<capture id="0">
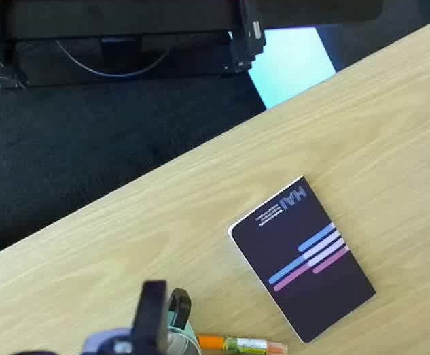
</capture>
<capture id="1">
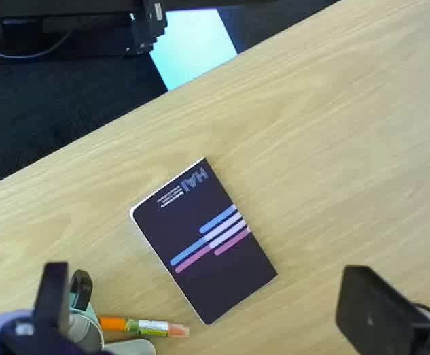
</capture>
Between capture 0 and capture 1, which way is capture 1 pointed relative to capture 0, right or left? right
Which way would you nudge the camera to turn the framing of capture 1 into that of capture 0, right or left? left
